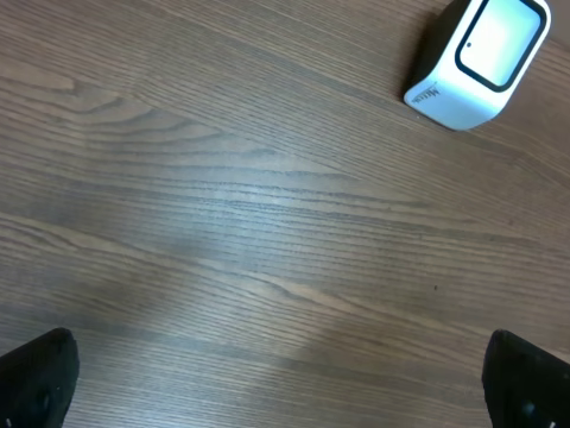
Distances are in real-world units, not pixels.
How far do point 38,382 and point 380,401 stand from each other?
407 mm

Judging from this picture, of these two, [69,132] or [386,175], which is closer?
[69,132]

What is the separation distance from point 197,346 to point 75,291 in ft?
0.384

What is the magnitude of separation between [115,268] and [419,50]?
39.2cm

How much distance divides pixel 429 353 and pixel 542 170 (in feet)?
0.894

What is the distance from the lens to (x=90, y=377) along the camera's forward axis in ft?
1.066

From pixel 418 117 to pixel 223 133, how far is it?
8.68 inches

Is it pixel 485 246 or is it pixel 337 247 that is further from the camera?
pixel 485 246

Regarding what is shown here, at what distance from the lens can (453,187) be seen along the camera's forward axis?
0.446 meters

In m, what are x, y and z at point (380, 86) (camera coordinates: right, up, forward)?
(0.103, 0.138, 0.419)

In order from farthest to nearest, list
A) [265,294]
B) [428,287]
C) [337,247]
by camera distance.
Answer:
[428,287] → [337,247] → [265,294]

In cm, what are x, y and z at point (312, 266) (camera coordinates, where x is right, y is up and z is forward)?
(2.8, -5.3, 39.0)

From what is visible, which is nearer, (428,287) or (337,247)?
(337,247)

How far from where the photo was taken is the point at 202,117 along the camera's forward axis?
359 millimetres

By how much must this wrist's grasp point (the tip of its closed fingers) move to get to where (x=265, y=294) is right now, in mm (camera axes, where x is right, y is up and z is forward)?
(-16, -44, 279)

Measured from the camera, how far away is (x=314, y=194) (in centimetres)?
39.2

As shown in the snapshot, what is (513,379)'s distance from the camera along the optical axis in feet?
0.262

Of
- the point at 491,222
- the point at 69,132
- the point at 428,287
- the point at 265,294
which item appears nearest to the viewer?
the point at 69,132

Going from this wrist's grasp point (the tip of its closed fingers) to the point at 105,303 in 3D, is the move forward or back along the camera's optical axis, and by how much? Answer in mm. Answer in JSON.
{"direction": "forward", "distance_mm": 235}

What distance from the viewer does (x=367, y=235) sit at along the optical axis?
410mm

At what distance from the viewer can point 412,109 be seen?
1.412 ft

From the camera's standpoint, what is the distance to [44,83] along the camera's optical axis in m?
0.318

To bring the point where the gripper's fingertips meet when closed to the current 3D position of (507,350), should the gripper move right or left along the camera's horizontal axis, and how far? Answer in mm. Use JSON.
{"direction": "right", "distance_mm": 50}

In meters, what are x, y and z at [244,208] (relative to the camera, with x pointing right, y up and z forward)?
(-0.039, 0.005, 0.370)

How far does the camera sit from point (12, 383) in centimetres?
6.7

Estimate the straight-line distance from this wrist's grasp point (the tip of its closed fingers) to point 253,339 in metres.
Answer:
0.289

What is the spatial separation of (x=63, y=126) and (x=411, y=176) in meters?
0.346
